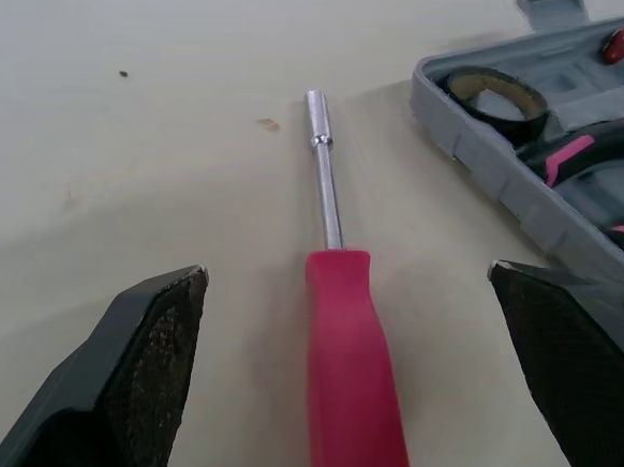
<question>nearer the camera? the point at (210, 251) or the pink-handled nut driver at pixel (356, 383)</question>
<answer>the pink-handled nut driver at pixel (356, 383)</answer>
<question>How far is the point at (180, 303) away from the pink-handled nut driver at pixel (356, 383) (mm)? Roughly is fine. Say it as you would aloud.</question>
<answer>forty-two millimetres</answer>
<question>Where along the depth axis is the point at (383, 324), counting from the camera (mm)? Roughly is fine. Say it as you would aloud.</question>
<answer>one hundred twenty-one millimetres</answer>
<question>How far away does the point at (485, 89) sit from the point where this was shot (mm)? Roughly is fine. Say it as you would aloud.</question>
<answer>one hundred seventy-seven millimetres</answer>
